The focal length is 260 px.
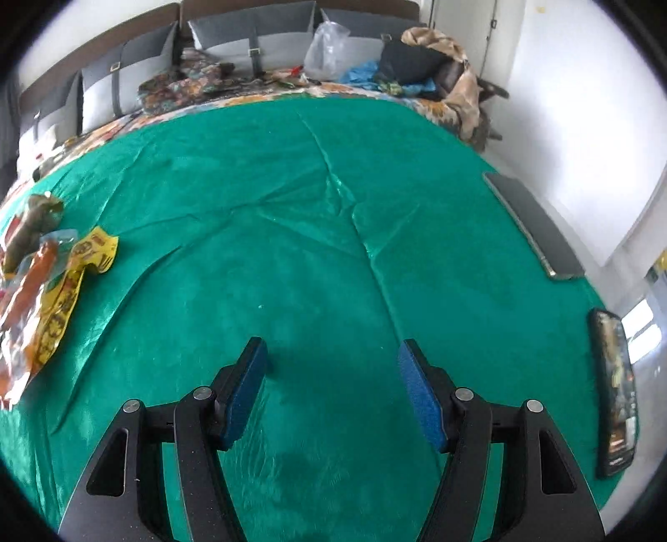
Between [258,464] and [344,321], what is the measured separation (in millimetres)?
88

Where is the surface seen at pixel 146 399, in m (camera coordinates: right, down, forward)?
(-0.099, 0.066, 0.100)

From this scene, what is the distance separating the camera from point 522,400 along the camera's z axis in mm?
110

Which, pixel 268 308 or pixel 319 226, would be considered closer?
pixel 268 308

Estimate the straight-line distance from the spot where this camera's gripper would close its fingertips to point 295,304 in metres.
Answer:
0.032

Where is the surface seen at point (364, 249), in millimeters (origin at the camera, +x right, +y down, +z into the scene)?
(23, -18, 173)

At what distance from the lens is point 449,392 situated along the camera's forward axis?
74mm

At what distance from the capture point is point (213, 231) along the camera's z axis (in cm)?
17.5

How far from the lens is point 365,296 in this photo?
15.0 centimetres

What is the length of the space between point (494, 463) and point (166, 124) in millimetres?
604

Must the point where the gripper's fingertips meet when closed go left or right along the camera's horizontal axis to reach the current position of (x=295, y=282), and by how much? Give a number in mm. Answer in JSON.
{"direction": "left", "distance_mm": 22}

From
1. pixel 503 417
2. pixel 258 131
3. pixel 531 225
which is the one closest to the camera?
pixel 503 417

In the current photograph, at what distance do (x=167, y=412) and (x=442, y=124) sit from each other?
1062 millimetres

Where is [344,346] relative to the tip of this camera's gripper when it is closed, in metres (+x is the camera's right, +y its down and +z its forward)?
(0.006, 0.000, 0.002)

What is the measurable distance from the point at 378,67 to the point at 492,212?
1044mm

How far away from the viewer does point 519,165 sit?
51.62 inches

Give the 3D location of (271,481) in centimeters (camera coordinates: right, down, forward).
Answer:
(-2.6, 9.2, 8.6)

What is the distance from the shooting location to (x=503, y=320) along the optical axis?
144 millimetres

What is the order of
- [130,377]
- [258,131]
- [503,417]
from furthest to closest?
[258,131]
[130,377]
[503,417]

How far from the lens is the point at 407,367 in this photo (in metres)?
0.102

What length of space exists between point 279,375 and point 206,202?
15.9 cm

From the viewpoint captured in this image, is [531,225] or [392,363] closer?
[392,363]

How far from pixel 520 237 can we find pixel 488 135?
3.252 feet

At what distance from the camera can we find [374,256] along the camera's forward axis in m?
0.170

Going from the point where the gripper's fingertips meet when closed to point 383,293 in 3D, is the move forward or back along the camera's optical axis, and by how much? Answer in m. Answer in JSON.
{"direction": "forward", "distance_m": 0.023}

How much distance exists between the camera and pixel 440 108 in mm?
758
